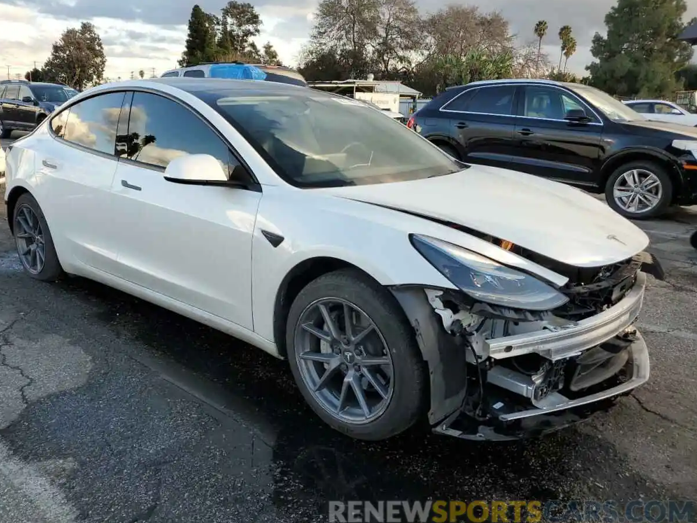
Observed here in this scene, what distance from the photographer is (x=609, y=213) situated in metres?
3.24

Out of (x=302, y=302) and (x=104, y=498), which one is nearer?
(x=104, y=498)

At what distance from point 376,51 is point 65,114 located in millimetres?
50241

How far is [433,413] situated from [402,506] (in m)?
0.37

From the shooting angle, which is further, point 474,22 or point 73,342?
point 474,22

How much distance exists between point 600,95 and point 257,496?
27.0 ft

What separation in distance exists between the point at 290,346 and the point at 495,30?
52.0m

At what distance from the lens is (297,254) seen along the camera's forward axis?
2762mm

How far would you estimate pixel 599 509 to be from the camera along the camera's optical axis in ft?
7.68

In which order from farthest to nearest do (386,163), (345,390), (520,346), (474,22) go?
1. (474,22)
2. (386,163)
3. (345,390)
4. (520,346)

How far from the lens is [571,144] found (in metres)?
8.23

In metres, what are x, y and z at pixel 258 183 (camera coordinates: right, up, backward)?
(-0.45, 0.39, -3.02)

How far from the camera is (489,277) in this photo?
233 cm

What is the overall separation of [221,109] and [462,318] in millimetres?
1887

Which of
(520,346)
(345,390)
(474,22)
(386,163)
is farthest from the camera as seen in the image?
(474,22)

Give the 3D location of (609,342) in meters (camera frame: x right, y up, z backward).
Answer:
(1.14, -0.35, -2.66)

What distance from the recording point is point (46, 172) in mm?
4399

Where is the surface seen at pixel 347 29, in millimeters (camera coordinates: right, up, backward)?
(-81, 19751, -51467)

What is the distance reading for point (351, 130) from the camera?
368 centimetres

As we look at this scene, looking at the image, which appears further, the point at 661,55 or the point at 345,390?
the point at 661,55

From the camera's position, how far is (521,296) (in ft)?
7.52

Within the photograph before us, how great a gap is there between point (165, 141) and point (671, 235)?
6.01m

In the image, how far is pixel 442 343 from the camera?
2323mm
